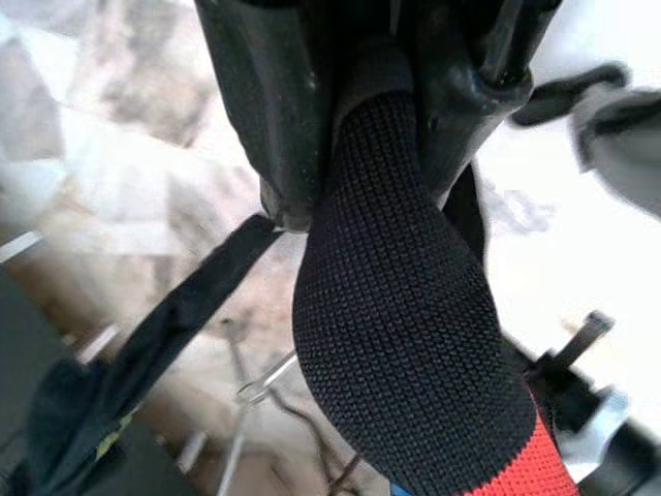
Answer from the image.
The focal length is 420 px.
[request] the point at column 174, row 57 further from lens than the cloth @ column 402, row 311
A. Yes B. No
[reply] A
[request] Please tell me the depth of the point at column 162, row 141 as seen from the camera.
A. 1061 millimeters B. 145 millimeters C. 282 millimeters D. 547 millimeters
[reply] A
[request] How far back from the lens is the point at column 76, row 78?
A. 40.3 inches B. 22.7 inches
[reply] A
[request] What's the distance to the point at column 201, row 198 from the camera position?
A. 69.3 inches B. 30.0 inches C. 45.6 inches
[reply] C
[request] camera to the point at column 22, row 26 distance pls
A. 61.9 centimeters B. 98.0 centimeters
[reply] B
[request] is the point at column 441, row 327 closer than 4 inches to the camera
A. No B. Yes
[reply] B
